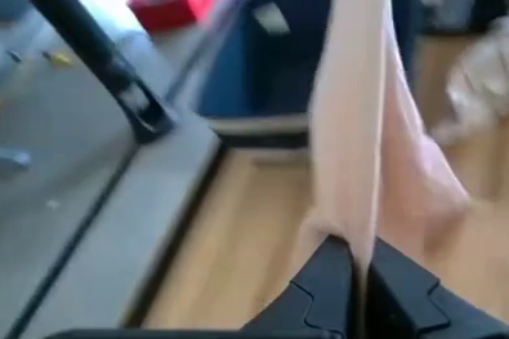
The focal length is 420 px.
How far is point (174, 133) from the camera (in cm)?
193.9
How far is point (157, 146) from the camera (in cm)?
192.0
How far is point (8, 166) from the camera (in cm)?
220.7
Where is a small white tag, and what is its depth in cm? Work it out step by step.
Position in the image: (269, 18)
Endpoints: (263, 6), (279, 33)
Size in the image = √((279 − 263)² + (33 − 6)²) = 31 px
True size ≈ 4.7 cm
Depth = focal length × true size ÷ size in the image = 420 × 4.7 ÷ 31 = 63.7 cm
